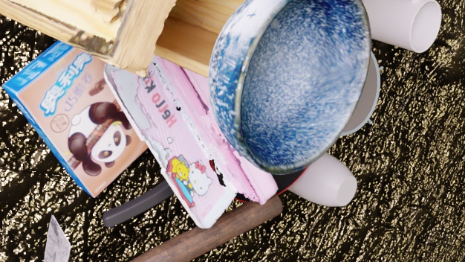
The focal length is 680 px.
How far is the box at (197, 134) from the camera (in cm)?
67.9
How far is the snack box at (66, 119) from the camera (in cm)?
66.8
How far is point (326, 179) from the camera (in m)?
0.915
